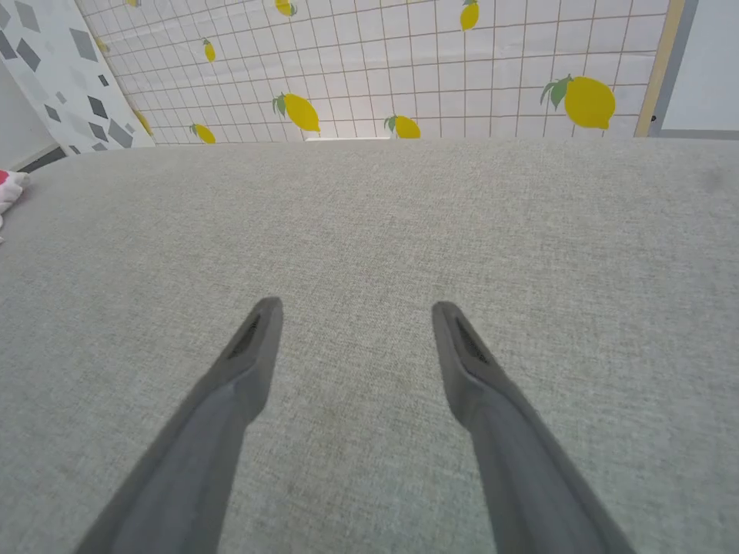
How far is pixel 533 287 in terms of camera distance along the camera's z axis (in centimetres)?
16.3

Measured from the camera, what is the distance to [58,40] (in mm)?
966

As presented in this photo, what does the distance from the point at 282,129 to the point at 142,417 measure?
893mm

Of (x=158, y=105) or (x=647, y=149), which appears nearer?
(x=647, y=149)

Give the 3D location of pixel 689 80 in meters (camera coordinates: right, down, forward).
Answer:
(0.599, -0.369, 0.726)

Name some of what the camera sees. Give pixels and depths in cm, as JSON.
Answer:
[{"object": "tiled wall", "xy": [436, 61], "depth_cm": 69.9}]

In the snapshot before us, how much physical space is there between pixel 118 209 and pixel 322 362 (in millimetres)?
243

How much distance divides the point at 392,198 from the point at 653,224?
12.9 cm

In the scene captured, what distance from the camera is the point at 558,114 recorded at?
68.8 centimetres

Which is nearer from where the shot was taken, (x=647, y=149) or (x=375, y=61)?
(x=647, y=149)

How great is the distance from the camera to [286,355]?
155 mm

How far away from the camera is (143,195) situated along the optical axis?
30.1 cm

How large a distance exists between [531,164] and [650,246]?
96 mm

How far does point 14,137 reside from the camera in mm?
1456

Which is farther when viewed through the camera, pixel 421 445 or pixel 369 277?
pixel 369 277

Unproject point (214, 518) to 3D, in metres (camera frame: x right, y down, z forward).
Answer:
(-0.026, 0.041, 0.062)

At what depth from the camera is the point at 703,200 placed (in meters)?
0.19

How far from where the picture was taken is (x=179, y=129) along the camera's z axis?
1.05m
